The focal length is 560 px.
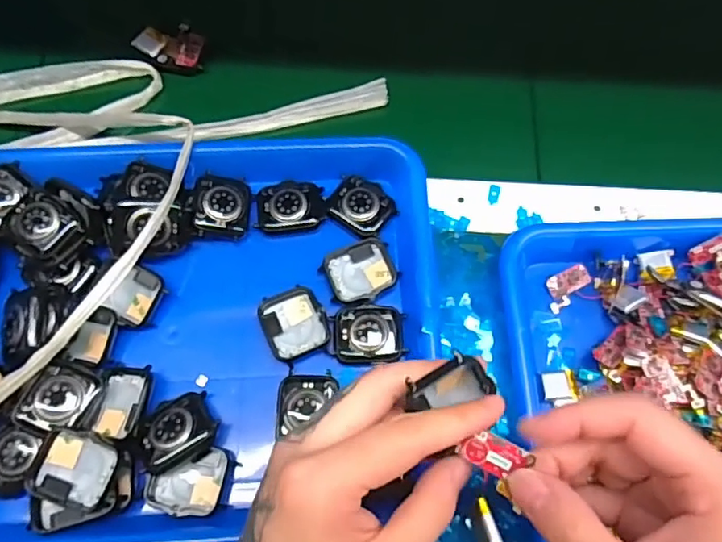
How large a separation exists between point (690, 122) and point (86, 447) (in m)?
0.506

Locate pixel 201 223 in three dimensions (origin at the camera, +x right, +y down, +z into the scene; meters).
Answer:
(-0.103, -0.031, 0.367)

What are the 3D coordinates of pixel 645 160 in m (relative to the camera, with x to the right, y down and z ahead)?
(0.256, -0.100, 0.491)

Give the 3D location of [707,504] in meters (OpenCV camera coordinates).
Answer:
(0.123, 0.083, 0.193)

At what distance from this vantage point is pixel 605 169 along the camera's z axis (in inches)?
20.23

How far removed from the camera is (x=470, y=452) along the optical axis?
0.233 meters

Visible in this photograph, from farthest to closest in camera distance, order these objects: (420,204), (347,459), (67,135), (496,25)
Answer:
(496,25) → (67,135) → (420,204) → (347,459)

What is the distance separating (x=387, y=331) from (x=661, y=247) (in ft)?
0.636

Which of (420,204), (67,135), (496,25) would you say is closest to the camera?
(420,204)

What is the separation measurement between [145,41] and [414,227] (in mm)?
257

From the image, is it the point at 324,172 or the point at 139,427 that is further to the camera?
the point at 324,172

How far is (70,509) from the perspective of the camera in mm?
306

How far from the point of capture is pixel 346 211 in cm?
37.8

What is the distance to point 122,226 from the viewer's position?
352 millimetres

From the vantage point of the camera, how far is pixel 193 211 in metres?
0.369

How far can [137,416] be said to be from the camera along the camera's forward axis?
12.79 inches

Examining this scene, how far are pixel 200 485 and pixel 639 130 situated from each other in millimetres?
456

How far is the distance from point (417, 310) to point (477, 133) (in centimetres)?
29.1

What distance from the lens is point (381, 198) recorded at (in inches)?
14.95

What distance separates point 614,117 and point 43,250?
0.471 metres

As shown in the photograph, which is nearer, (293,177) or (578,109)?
(293,177)

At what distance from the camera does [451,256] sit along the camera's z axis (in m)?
0.381
